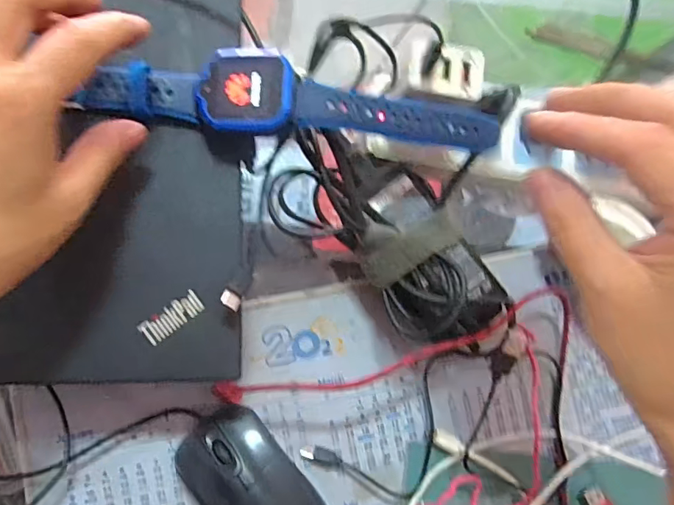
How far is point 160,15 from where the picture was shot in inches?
10.28

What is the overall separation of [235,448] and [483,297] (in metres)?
0.166

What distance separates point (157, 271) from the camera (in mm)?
247

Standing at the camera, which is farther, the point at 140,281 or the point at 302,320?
the point at 302,320

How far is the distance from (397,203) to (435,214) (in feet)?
0.075

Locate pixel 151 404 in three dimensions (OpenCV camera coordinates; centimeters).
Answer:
(-11.3, 9.2, 29.1)

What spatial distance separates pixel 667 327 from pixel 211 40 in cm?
23.6

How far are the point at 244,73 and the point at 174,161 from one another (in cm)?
5.4

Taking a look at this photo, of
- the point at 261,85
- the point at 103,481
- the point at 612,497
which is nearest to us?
the point at 261,85

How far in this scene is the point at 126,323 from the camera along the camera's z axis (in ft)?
0.781

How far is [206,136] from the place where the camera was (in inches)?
10.09

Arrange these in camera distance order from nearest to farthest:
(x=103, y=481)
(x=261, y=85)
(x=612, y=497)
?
1. (x=261, y=85)
2. (x=103, y=481)
3. (x=612, y=497)

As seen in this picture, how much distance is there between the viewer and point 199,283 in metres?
0.249

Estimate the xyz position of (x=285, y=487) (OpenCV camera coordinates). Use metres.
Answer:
(-0.030, 0.134, 0.278)

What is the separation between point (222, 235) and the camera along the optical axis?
25.4cm

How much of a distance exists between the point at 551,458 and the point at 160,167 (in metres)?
0.303

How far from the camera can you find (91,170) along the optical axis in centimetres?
20.1

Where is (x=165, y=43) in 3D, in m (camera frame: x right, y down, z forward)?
(-0.088, -0.106, 0.260)

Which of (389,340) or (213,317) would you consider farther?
(389,340)

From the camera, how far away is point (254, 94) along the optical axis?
0.243m

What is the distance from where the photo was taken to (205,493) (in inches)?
10.61

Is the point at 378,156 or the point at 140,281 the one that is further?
the point at 378,156

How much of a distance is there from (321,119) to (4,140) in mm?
144
